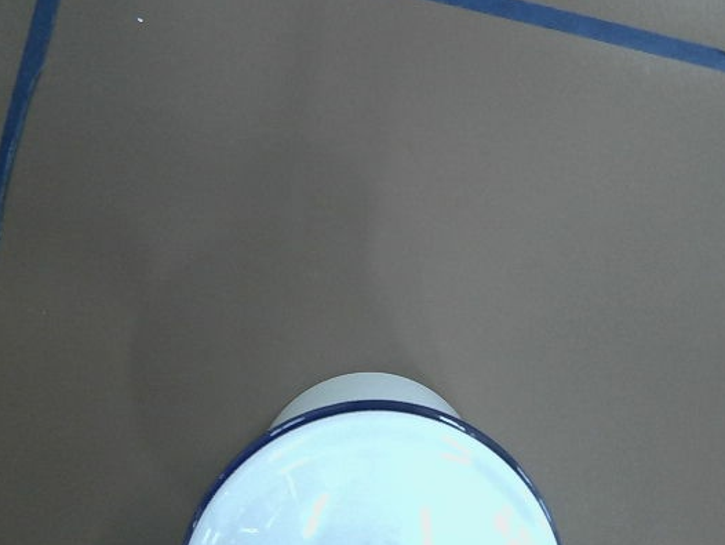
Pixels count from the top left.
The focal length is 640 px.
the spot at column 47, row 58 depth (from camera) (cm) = 28.0
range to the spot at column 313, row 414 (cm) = 18.0
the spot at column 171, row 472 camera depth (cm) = 28.1
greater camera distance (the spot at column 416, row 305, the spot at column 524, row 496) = spot at column 416, row 305
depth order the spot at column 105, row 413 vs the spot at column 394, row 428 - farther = spot at column 105, row 413
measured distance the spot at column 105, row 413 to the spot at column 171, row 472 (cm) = 3.8
